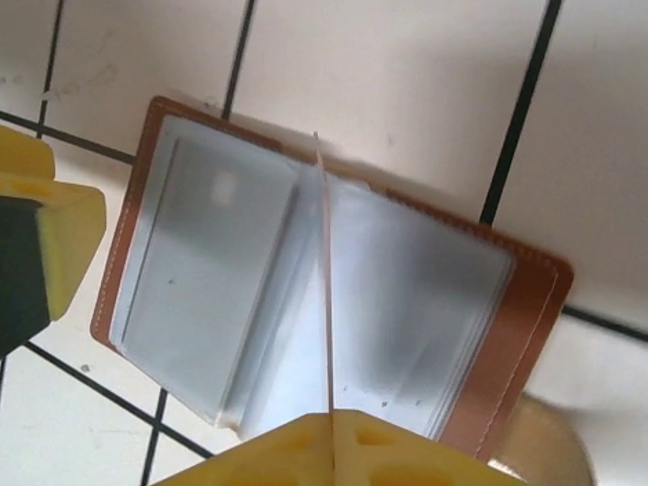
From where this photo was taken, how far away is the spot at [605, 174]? 14.5 cm from the camera.
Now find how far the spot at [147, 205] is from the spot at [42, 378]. approx 11.2 cm
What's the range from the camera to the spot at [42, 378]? Looks like 25.3 cm.
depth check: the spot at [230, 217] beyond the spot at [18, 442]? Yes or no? No.
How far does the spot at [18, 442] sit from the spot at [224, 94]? About 20.0 cm, straight-line.
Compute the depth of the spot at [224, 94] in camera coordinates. Somewhere near 19.8 cm.
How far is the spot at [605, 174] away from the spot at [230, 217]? approx 11.6 cm
